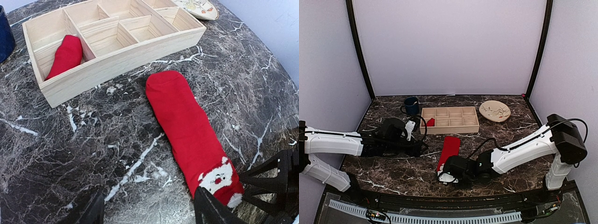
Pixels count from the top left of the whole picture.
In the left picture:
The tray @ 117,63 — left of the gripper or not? yep
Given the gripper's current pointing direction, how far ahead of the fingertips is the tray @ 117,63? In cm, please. 16.0
